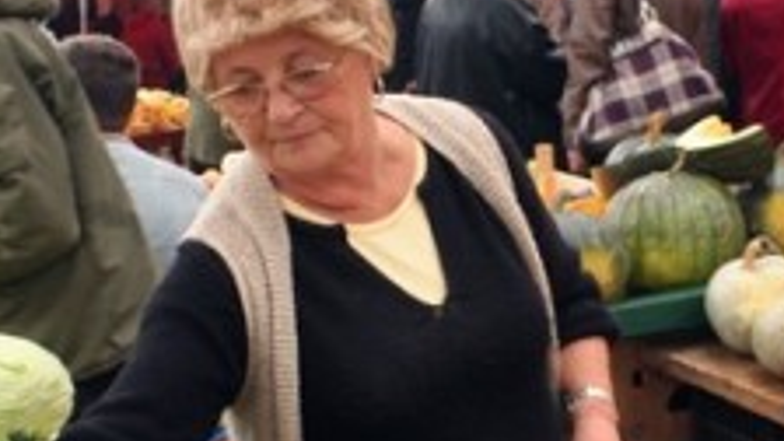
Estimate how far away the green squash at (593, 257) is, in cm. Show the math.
Edges: (563, 207), (622, 297)
True size ≈ 34.0 cm
Size in pixels = √((622 − 563)² + (297 − 207)²) = 108 px
Focal length ≈ 1650 px
Depth = focal length × true size / size in pixels = 1650 × 34.0 / 108 = 519.4 cm
